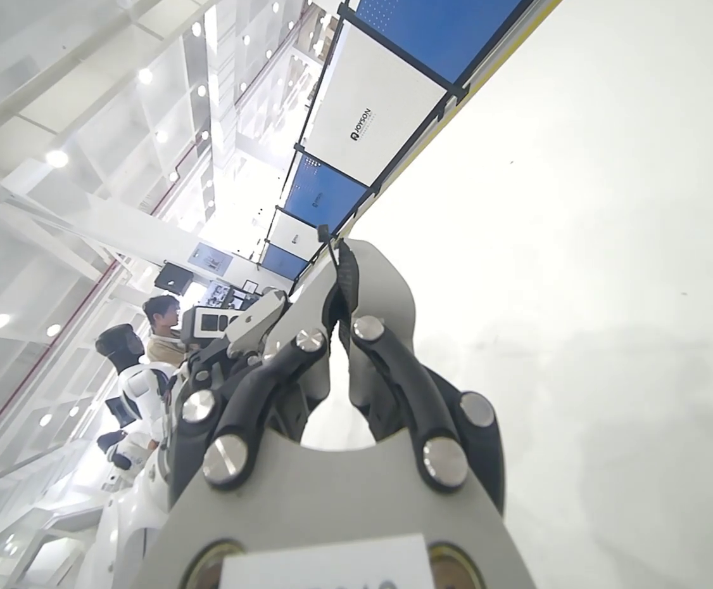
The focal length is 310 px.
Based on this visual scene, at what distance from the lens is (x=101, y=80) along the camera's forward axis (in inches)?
130.90

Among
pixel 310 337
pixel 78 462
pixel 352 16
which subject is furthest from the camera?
pixel 78 462

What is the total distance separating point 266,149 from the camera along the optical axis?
18.746ft

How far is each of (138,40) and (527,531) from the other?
591.2cm

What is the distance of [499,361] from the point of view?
20.0 centimetres

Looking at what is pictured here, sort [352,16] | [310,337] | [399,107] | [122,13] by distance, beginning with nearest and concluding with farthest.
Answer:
1. [310,337]
2. [352,16]
3. [399,107]
4. [122,13]

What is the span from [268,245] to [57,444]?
5263 mm

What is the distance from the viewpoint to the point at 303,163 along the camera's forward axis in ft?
9.60

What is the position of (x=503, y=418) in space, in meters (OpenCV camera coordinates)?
(0.088, 0.072, 0.182)

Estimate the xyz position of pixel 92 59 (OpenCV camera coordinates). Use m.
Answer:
(-3.515, -3.130, 3.282)

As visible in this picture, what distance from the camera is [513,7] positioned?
1504 millimetres

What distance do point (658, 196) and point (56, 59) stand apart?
5.74 metres

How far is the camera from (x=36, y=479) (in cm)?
459.9

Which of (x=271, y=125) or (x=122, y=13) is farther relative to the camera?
(x=271, y=125)

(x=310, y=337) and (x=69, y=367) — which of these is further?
(x=69, y=367)

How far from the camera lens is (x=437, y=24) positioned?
166.1cm

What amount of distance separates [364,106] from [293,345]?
268.5cm

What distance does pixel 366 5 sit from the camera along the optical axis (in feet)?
5.49

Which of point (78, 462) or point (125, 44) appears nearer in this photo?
point (125, 44)

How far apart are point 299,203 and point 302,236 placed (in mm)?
619

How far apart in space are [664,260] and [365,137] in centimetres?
273.7

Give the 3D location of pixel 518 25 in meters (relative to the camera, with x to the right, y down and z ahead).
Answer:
(0.969, -1.609, 1.573)

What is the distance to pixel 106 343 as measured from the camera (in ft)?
4.84
